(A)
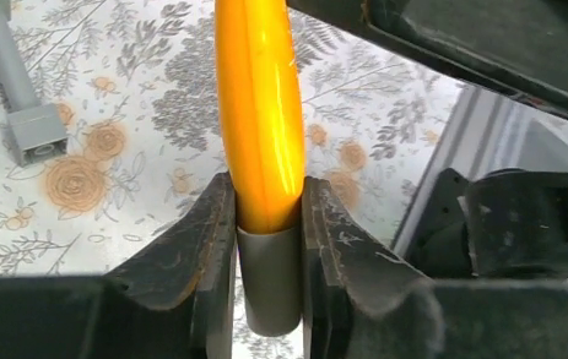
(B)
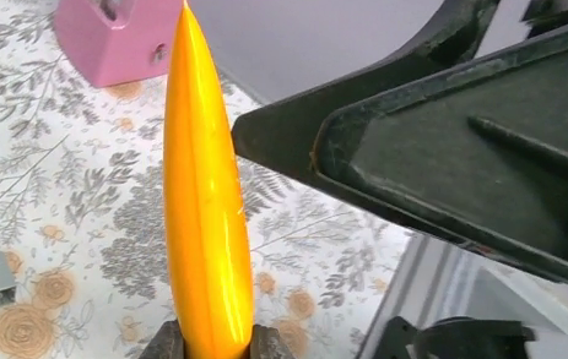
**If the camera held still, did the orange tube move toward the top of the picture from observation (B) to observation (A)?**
Yes

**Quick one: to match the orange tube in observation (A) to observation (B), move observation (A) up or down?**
Down

